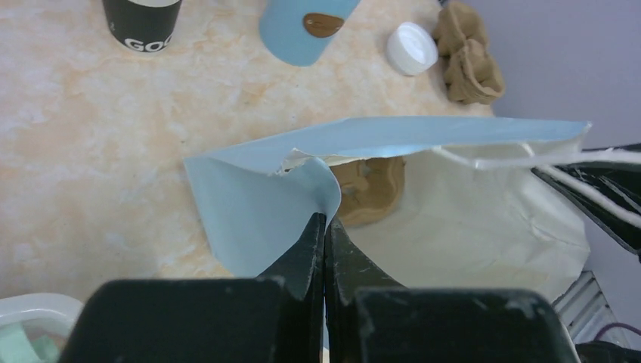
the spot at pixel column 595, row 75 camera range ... 24.2 in
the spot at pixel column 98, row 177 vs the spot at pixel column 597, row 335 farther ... the spot at pixel column 597, row 335
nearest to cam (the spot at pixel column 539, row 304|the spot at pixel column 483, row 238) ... the spot at pixel column 539, row 304
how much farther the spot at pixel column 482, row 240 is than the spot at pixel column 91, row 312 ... 10.2 in
